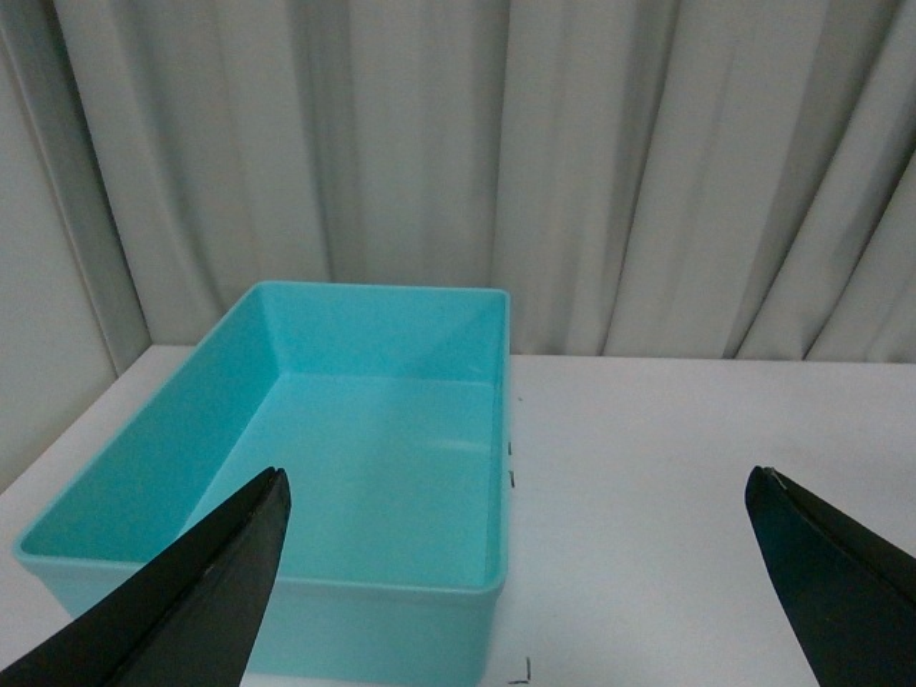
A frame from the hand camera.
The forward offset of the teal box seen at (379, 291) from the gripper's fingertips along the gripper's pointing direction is 15.9 in.
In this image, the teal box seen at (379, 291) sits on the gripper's left.
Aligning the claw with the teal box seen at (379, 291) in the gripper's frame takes 3.1 in to the left and 5.7 in down.
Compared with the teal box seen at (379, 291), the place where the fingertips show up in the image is lower.
